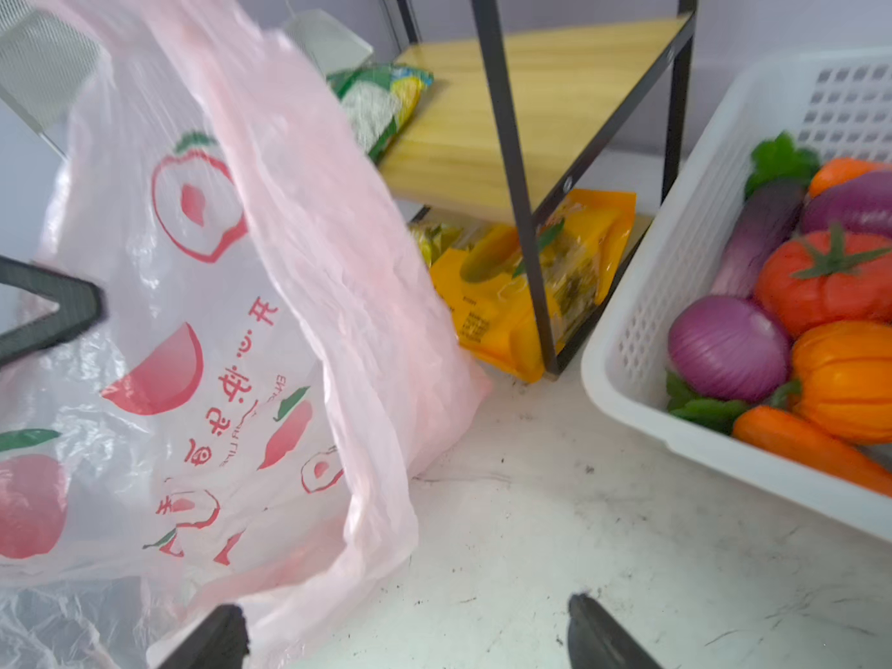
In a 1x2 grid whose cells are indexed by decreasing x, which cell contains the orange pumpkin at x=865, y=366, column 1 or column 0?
column 0

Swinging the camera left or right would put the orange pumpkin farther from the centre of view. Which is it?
left

